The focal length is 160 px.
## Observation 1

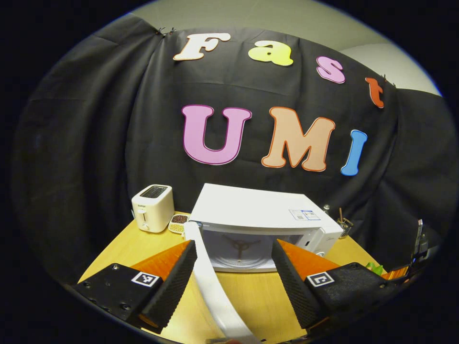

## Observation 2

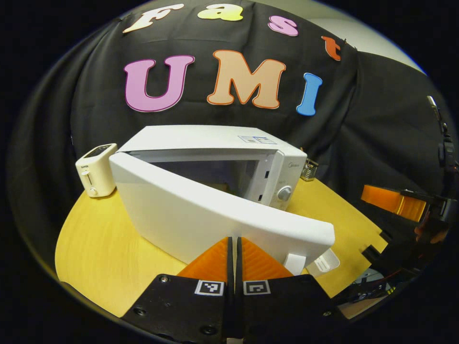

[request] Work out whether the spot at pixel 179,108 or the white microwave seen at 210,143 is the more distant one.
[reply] spot at pixel 179,108
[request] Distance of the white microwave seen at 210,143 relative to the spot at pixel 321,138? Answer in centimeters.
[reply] 76.1
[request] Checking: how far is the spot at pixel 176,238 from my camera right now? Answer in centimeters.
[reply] 20.7
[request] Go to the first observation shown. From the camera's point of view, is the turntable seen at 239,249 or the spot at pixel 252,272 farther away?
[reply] turntable seen at 239,249
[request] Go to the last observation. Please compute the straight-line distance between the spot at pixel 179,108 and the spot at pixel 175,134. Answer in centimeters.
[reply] 30.0
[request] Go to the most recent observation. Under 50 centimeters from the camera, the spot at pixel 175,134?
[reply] Yes.
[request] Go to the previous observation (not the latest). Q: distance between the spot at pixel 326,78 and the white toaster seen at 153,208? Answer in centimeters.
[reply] 105.4
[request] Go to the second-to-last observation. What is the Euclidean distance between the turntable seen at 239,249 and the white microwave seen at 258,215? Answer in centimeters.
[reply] 22.1
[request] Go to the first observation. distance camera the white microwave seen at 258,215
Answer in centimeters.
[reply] 34.3
